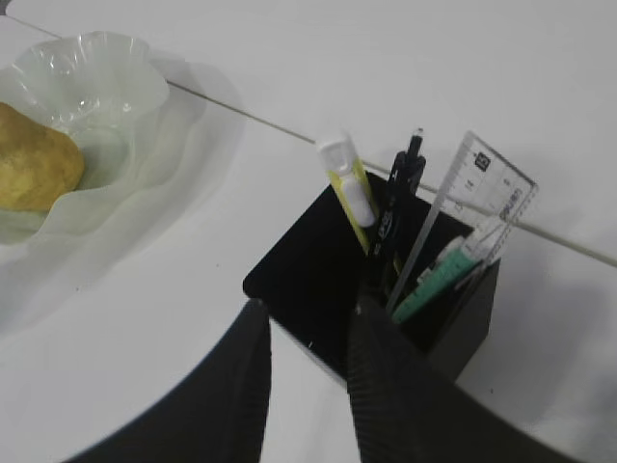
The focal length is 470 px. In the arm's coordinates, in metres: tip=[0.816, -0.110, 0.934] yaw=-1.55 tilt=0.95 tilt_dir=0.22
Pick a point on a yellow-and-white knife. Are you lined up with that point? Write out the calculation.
Yellow-and-white knife: pixel (348, 197)
Going straight down, the gripper lands at: (345, 354)
Offset right in the image: about 0.004 m
Offset up in the image: about 0.064 m
Image right, in the arm's axes = (cos(yaw), sin(yaw)) = (cos(-1.55), sin(-1.55)) = (0.021, -1.000)
Image up, in the arm's axes = (-sin(yaw), cos(yaw)) = (1.000, 0.021)
Move = offset right * image right + offset up * image up = 0.004 * (0.021, -1.000) + 0.064 * (1.000, 0.021) = (0.064, -0.003) m
Goal = tip + move = (0.816, -0.110) + (0.064, -0.003) = (0.880, -0.113) m
Length of the move = sqrt(0.064^2 + (-0.003)^2) = 0.064 m
Lined up (within 0.02 m)? 0.064 >= 0.02, so no
